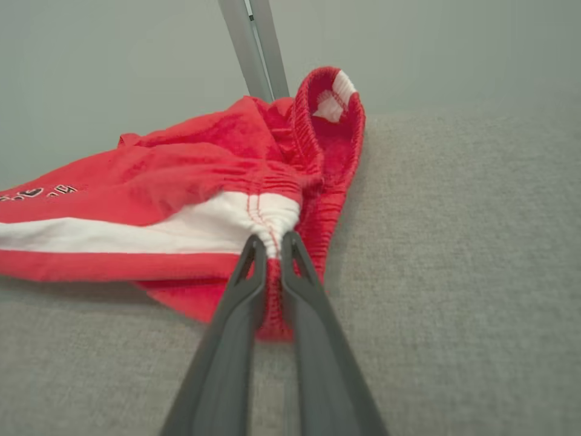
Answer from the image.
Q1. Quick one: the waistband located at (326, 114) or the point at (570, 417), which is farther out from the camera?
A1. The waistband located at (326, 114).

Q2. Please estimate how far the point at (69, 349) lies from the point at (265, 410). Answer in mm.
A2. 112 millimeters.

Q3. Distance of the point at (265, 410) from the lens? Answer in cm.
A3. 11.1 centimeters.

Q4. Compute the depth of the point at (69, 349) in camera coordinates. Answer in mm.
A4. 145 millimeters.

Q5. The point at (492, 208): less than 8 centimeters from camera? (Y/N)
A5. N.

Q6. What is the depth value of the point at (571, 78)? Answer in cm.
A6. 47.9 centimeters.

